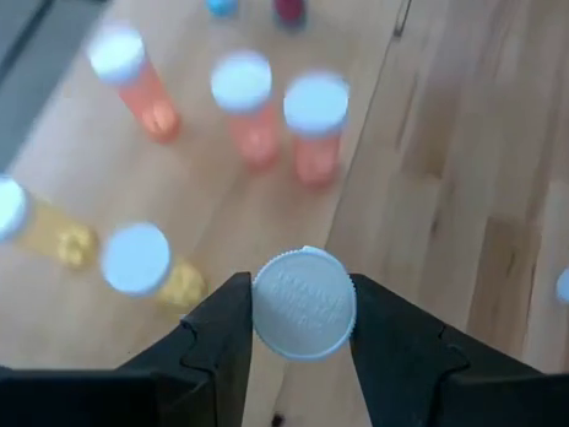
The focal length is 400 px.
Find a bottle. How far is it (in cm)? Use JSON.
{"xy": [122, 63], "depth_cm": 17.9}
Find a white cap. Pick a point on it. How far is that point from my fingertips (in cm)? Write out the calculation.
Where the fingertips would meet: pixel (306, 293), depth ~ 11.0 cm
White cap: pixel (304, 287), depth ~ 9.4 cm
Forward = object depth - fingertip depth = 9.4 - 11.0 = -1.6 cm
Right of the fingertips ~ -0.2 cm
Down from the fingertips ~ -0.4 cm
Total distance = sqrt(forward**2 + right**2 + down**2) = sqrt((-1.6)**2 + (-0.2)**2 + (-0.4)**2) = 1.7 cm
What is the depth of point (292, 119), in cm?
16.4
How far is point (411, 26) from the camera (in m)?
0.419
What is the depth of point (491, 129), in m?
0.369
